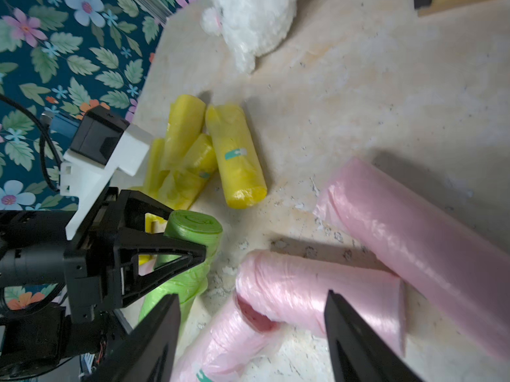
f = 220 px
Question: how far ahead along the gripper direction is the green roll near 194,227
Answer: The forward offset of the green roll near 194,227 from the gripper's fingertips along the gripper's axis is 0.10 metres.

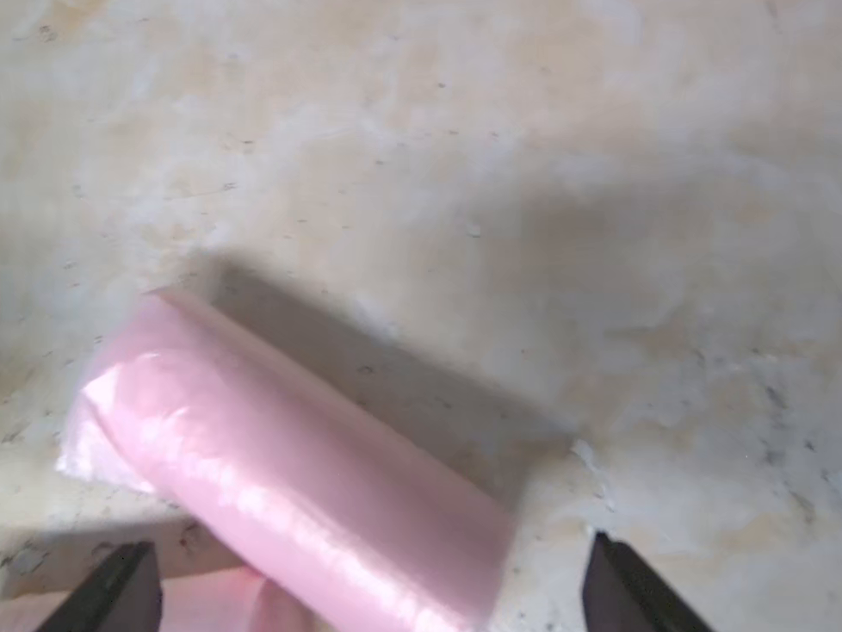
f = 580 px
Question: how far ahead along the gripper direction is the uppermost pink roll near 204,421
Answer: The forward offset of the uppermost pink roll near 204,421 from the gripper's fingertips along the gripper's axis is 0.07 metres.

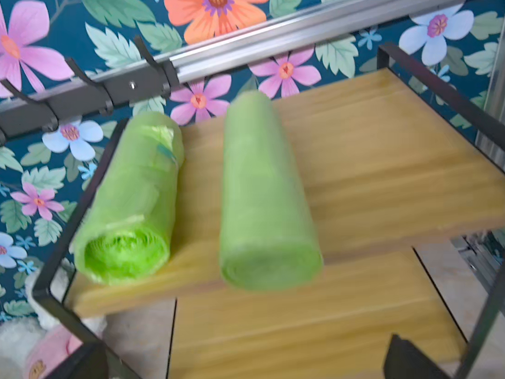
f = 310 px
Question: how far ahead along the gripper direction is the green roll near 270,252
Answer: The forward offset of the green roll near 270,252 from the gripper's fingertips along the gripper's axis is 0.05 metres.

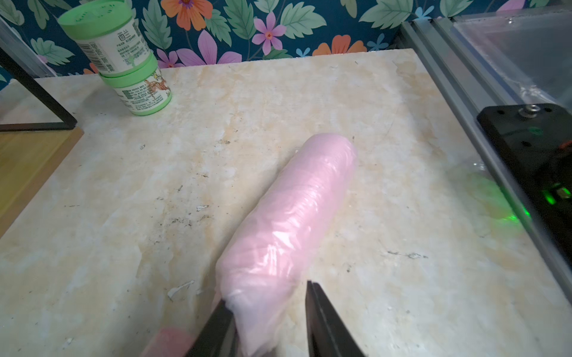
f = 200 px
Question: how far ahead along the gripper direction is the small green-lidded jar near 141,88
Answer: The forward offset of the small green-lidded jar near 141,88 from the gripper's fingertips along the gripper's axis is 0.21 metres.

